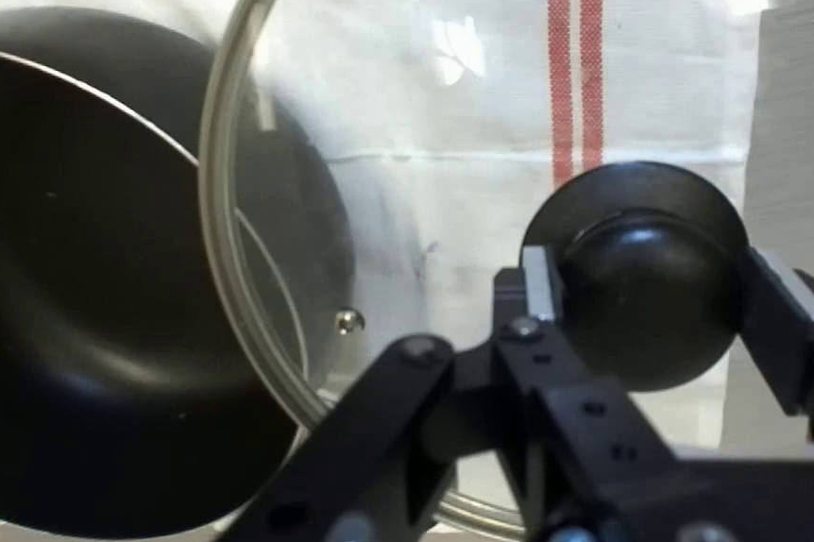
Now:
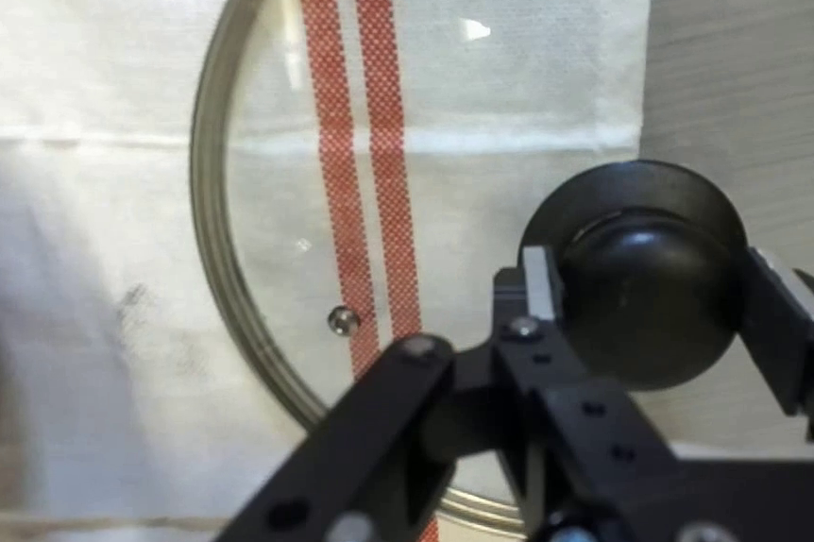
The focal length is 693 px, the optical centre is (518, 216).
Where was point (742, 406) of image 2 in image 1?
hidden
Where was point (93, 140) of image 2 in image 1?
[419, 155]
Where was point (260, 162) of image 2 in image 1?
[516, 167]
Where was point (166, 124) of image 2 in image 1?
[462, 146]
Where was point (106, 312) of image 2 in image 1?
[416, 256]
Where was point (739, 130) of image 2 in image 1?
[813, 151]
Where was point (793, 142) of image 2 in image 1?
out of view
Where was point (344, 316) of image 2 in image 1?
hidden
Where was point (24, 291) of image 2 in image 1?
[372, 242]
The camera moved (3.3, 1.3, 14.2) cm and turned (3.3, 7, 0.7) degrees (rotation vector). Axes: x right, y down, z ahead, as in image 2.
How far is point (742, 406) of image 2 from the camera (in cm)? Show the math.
Match in image 1: hidden, so can't triangulate
Depth ≈ 25.6 cm
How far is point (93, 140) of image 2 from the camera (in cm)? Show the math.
Match in image 1: (419, 155)
Lens distortion: small
With the camera's turn undone = (419, 155) rotated by (-3.3, -7, -0.7) degrees = (331, 196)
Parallax in x = 331 − 93 = 238 px
Pixels from centre = 331 − 518 = -187 px
Depth = (focal length × move right − pixels from centre × move ahead) ÷ parallax = (693 × 3.3 − (-187) × 14.2) ÷ 238 = (2286.9 − (-2655.4)) ÷ 238 = 4942.3 ÷ 238 = 20.8 cm
